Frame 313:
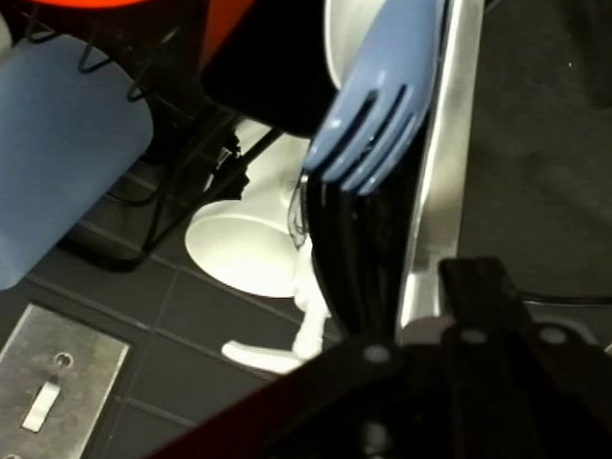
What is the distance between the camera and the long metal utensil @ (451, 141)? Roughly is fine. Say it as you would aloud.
eighteen centimetres

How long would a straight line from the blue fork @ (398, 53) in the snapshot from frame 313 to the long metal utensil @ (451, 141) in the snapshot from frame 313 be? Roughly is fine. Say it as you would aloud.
three centimetres

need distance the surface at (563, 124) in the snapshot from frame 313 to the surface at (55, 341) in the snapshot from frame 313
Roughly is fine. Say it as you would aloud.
thirty-three centimetres

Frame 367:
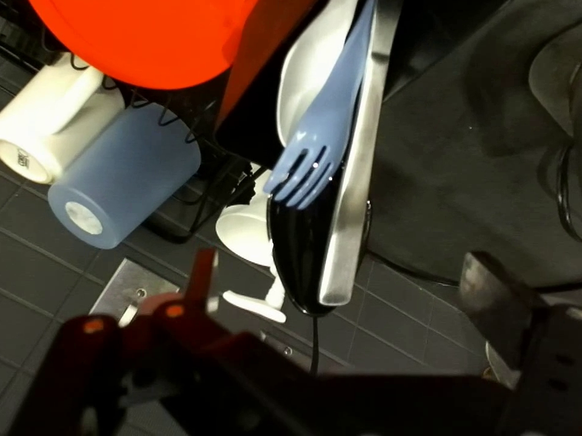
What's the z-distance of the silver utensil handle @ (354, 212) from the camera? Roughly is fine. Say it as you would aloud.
twenty centimetres

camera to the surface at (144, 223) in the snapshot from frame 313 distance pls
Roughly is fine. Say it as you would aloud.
forty-six centimetres

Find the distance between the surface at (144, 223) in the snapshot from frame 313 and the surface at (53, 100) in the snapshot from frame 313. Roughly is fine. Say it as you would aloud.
twelve centimetres

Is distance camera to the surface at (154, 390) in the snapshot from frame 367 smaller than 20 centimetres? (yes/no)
yes

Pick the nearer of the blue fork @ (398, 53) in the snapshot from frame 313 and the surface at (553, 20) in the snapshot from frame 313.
the blue fork @ (398, 53) in the snapshot from frame 313

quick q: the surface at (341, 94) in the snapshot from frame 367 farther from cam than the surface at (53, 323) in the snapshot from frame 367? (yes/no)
no

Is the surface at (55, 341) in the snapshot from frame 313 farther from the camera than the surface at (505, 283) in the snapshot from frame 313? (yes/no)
yes

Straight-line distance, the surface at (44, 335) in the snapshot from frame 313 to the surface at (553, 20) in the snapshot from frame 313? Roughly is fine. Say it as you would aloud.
thirty-four centimetres

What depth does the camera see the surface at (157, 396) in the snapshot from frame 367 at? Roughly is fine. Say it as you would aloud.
eleven centimetres

